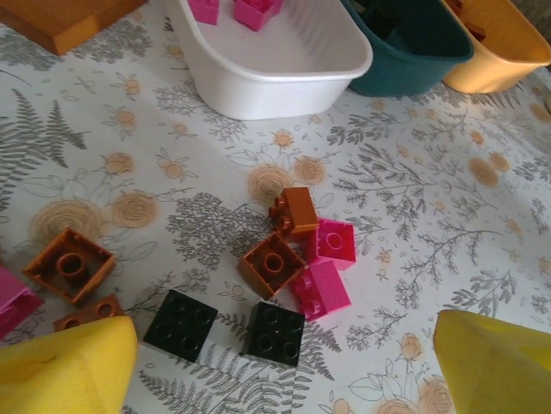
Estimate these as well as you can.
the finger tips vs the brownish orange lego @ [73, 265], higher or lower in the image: Lower.
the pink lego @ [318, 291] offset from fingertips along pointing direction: 9.8 cm.
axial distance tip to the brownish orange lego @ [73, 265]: 8.7 cm.
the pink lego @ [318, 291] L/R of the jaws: Right.
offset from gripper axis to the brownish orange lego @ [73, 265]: Left 11.9 cm, down 4.1 cm.
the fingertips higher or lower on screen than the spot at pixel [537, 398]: Higher.
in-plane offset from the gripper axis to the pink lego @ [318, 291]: Right 2.3 cm, down 6.8 cm.
